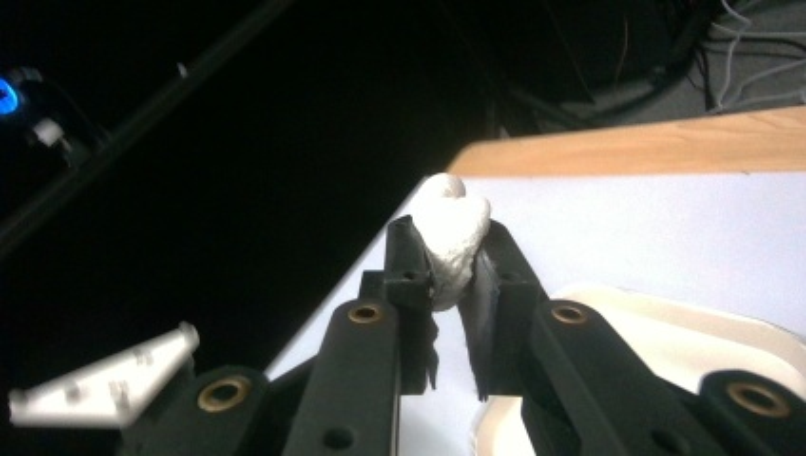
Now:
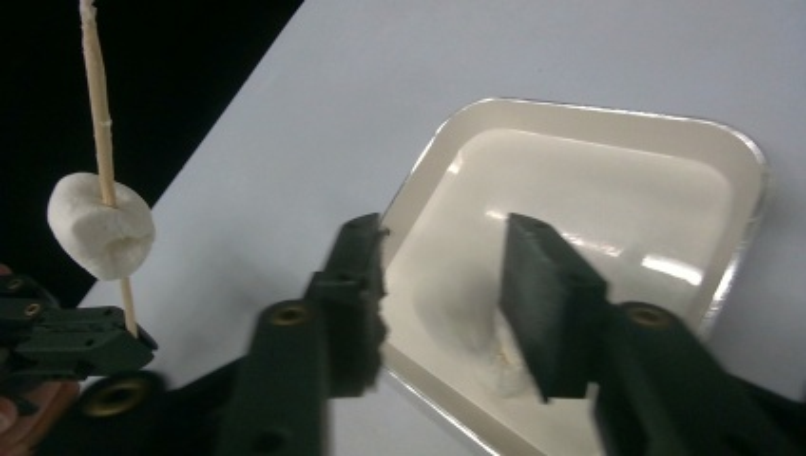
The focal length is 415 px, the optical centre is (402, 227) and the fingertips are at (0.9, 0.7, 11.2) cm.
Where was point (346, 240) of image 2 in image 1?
[528, 408]
